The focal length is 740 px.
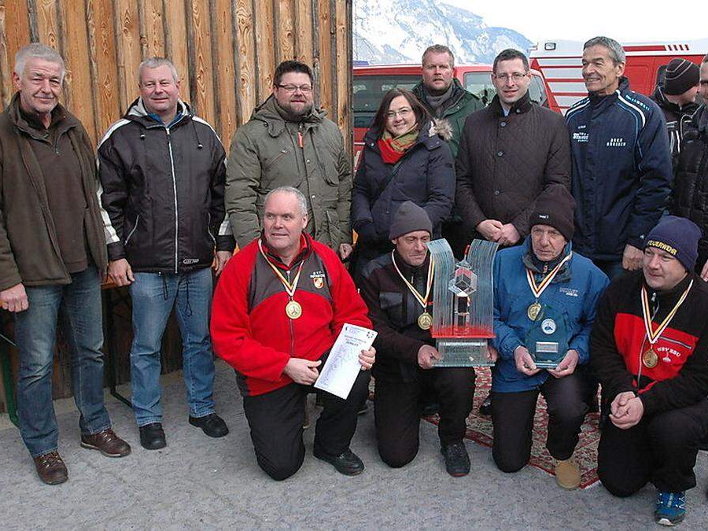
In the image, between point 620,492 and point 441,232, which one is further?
point 441,232

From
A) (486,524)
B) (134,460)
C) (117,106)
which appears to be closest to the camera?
(486,524)

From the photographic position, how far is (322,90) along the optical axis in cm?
570

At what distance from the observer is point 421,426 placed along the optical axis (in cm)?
429

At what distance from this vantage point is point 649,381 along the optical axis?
3352 millimetres

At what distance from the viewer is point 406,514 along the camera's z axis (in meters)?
3.35

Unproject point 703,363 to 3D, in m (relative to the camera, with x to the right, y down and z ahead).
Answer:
(1.54, 0.43, 3.20)

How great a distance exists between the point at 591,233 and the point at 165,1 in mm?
3032

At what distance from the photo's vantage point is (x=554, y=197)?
3565 mm

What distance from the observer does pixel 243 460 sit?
3887 mm

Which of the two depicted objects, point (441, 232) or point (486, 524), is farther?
point (441, 232)

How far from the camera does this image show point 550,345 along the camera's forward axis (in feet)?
12.0

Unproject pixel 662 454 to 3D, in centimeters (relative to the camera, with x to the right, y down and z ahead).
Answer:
(137, 84, 323)

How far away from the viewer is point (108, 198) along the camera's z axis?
12.8 feet

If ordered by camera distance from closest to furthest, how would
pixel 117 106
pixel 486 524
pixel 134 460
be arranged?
1. pixel 486 524
2. pixel 134 460
3. pixel 117 106

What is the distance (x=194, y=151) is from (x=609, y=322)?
2.32 m

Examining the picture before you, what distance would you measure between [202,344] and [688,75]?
3.49m

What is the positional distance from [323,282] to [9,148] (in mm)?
1580

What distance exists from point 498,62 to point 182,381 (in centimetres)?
292

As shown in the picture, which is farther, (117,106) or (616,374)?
(117,106)

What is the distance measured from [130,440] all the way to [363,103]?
332 inches

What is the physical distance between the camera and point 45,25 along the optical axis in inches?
171

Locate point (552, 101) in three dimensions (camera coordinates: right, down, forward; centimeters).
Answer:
(321, -266, 1187)
